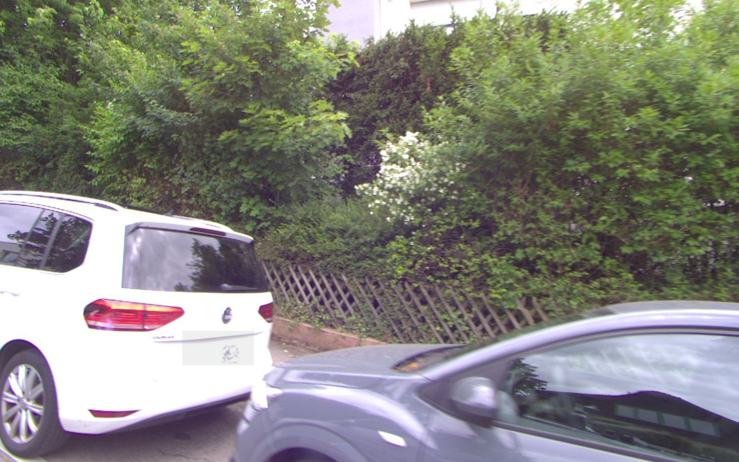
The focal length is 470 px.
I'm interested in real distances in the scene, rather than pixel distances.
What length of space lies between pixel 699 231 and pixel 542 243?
140cm

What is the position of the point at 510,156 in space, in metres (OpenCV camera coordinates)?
(1.52, -0.77, 5.22)

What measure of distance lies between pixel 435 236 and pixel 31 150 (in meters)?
9.43

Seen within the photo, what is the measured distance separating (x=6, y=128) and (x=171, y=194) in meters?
4.49

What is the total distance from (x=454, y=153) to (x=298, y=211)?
2.58 m

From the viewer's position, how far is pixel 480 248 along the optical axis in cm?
556

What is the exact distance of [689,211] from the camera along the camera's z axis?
4.37m

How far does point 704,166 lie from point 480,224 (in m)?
2.14

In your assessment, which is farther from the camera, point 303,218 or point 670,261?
point 303,218

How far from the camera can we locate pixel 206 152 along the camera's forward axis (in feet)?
24.1

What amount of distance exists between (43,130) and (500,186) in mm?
9968

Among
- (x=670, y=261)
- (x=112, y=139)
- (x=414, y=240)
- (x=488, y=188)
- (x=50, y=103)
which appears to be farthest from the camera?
(x=50, y=103)

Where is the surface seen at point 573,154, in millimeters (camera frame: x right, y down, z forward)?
(2061, -738, 4896)

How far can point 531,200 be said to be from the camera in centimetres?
526

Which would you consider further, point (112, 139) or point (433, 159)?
point (112, 139)

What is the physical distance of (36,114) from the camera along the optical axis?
1058 cm

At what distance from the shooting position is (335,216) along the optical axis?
659 centimetres

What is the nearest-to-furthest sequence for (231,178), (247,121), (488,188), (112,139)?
1. (488,188)
2. (247,121)
3. (231,178)
4. (112,139)

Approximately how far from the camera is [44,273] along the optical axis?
3055 millimetres

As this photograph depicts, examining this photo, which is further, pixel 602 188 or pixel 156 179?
pixel 156 179

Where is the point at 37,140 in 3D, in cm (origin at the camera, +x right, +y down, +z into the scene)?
(-722, -189, 1026)

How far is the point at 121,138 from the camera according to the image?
8381mm

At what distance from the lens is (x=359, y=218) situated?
22.9 feet
